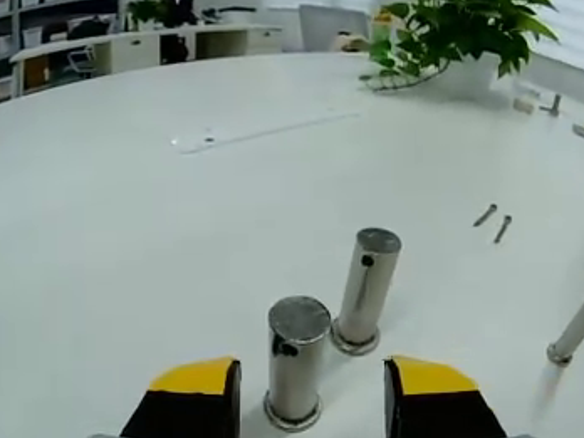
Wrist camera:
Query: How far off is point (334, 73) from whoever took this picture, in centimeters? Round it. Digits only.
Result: 83
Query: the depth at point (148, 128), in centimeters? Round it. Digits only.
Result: 43
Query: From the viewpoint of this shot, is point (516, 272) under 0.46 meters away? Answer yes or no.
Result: Yes.
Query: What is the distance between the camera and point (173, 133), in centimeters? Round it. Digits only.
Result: 41
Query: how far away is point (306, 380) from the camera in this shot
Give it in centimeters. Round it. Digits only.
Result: 12
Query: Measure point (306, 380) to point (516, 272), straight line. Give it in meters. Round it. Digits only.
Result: 0.20
